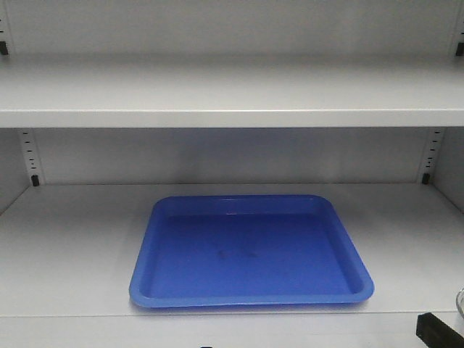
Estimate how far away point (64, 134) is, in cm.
76.8
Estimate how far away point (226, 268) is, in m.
0.554
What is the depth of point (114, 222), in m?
0.670
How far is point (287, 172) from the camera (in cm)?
80.8
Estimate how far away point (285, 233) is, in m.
0.632
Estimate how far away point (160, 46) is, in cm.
69.1
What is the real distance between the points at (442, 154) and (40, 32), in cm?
85.3
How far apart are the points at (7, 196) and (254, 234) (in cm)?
47.3
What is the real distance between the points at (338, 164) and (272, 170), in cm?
14.9
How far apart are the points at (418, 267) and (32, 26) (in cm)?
79.8
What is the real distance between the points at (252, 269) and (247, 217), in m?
0.143
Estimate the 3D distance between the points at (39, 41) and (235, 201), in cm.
48.4
